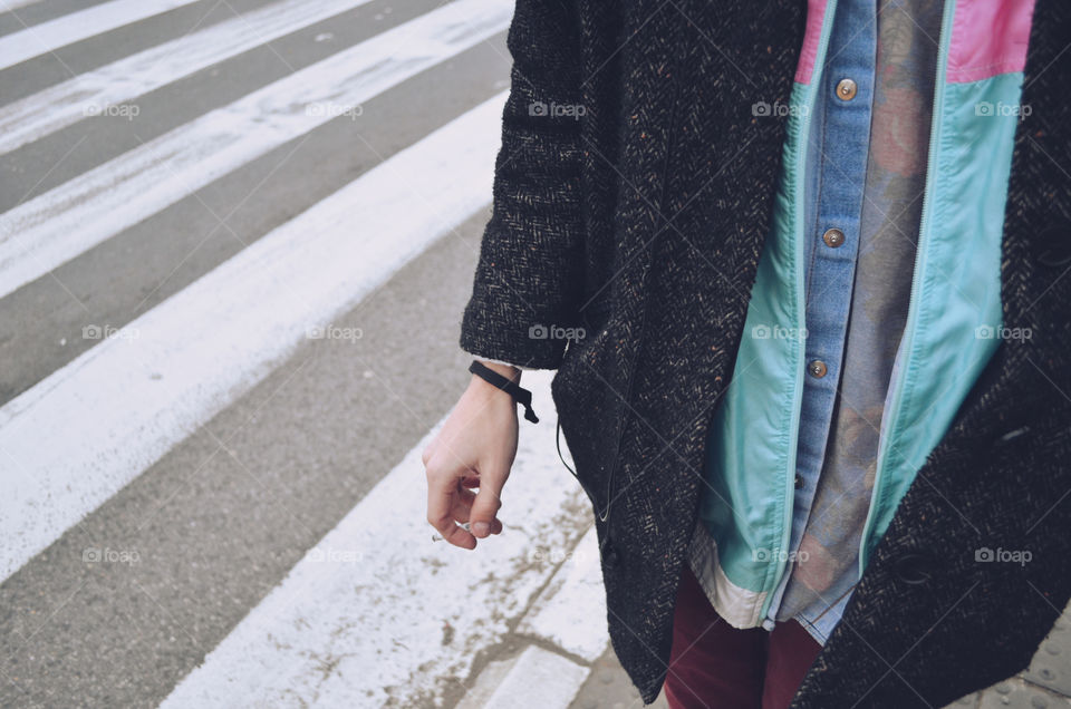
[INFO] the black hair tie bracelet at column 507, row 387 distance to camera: 38 in
